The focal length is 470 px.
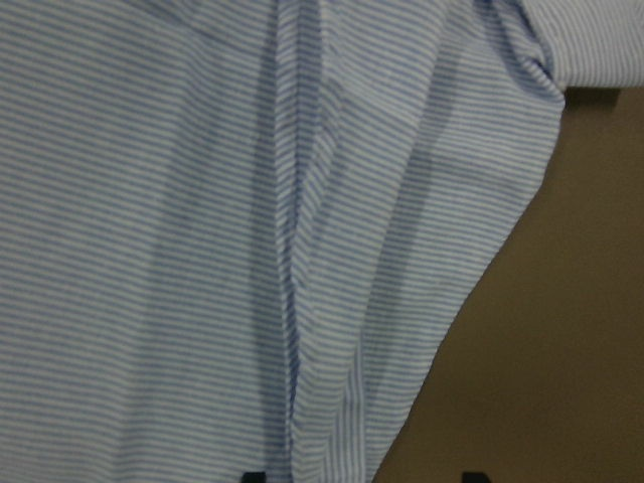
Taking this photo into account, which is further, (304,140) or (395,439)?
(395,439)

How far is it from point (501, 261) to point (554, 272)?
0.084 feet

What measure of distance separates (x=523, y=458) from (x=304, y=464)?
0.311ft

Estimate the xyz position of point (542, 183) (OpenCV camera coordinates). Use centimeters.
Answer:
(8.8, -2.3, 18.7)

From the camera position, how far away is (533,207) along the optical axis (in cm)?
18.7

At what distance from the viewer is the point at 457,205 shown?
175mm

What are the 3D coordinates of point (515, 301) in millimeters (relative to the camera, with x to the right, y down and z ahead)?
(77, 25, 187)

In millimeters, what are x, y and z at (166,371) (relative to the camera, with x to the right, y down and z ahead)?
(-52, 44, 155)

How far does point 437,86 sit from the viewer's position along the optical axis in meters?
0.170

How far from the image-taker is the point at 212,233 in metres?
0.157

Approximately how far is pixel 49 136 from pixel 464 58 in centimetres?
14.3

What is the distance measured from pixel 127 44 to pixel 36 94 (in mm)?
31

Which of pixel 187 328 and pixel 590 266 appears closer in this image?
pixel 187 328

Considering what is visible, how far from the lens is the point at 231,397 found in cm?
16.1

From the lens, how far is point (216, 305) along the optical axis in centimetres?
15.8

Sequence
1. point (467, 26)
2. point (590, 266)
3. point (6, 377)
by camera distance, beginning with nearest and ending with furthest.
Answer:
point (6, 377) → point (467, 26) → point (590, 266)

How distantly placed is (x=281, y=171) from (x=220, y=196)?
22 mm

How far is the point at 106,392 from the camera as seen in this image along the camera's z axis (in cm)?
14.9

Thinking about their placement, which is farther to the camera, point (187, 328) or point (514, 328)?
point (514, 328)

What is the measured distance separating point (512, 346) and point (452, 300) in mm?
35

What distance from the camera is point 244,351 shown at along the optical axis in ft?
0.528

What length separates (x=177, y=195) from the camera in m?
0.152

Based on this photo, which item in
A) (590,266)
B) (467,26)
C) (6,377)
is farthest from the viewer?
(590,266)
